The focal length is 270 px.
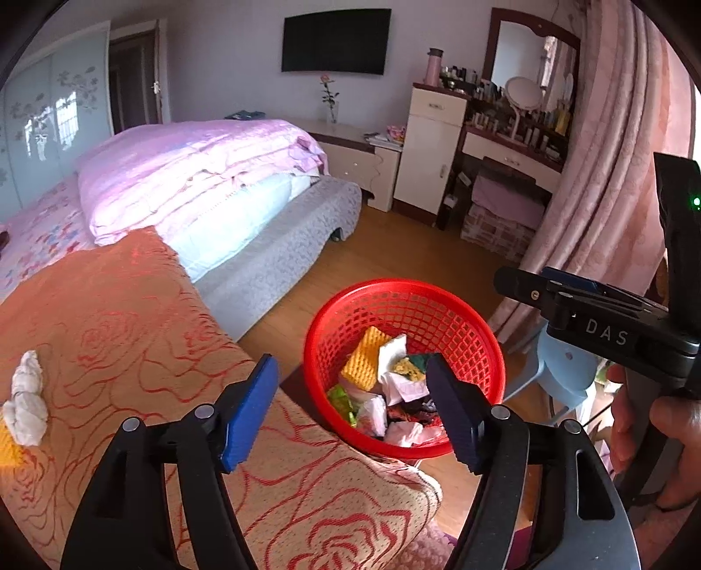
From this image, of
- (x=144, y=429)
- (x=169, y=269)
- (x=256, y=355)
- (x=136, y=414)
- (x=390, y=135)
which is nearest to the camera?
(x=144, y=429)

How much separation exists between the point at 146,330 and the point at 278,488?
0.540ft

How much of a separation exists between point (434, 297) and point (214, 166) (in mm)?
674

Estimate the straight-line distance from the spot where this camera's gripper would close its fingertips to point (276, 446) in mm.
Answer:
72

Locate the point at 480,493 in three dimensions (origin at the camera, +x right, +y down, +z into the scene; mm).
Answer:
(31, 48, 45)

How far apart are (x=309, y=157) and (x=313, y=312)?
60.7 cm

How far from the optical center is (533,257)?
704 mm

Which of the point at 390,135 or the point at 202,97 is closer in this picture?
the point at 390,135

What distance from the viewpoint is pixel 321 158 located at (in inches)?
41.12

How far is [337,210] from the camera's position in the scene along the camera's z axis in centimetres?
107.1

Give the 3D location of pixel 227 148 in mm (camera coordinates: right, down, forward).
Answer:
(-362, -420, 652)

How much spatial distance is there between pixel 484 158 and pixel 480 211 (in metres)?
0.326

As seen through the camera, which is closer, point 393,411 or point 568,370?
point 393,411

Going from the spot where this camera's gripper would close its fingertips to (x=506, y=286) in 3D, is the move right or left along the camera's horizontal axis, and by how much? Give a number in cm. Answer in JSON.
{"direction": "right", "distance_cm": 9.7}

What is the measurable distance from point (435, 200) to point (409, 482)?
1453 mm

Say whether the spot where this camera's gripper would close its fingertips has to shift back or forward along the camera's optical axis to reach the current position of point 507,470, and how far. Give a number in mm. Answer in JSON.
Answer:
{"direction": "back", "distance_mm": 83}

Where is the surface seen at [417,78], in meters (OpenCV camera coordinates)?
(0.418, -1.337, 1.270)

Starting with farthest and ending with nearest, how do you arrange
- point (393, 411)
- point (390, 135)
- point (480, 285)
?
point (390, 135), point (480, 285), point (393, 411)

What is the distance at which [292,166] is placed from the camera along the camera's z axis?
0.903 m

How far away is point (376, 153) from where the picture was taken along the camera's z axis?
4.486 feet

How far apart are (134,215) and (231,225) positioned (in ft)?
1.007

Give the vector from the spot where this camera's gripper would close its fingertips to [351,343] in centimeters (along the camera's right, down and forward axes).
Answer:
(0.1, 3.2, 21.5)

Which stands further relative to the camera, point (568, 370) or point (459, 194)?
point (459, 194)

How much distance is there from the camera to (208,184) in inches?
25.00

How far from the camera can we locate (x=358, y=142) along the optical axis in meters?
1.393

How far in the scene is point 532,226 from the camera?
121.6 centimetres

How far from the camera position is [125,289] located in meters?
0.207
